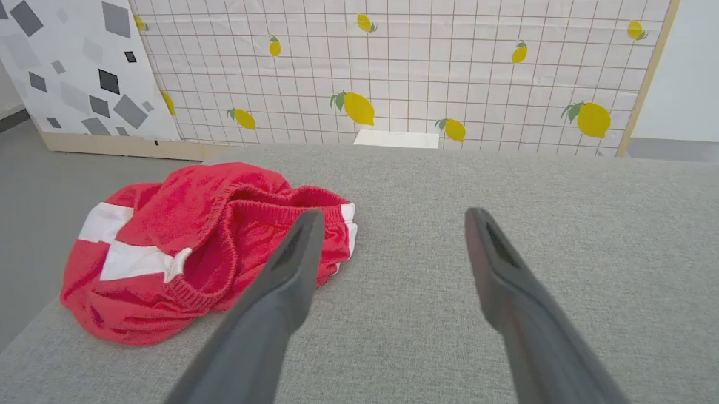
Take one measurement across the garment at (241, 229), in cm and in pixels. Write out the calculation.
Real size: about 23.5 cm
Edge pixels: (61, 293), (339, 195)
Apparent size = sqrt((339 - 61)^2 + (293 - 195)^2) = 295 px
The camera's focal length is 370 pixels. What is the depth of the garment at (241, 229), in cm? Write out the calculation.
Depth = focal length * real size / apparent size = 370 * 23.5 / 295 = 29.5 cm
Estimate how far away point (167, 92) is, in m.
1.05
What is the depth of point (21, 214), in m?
1.01
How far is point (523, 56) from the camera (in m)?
0.84
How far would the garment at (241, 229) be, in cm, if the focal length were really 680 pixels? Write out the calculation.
Depth = focal length * real size / apparent size = 680 * 23.5 / 295 = 54.2 cm
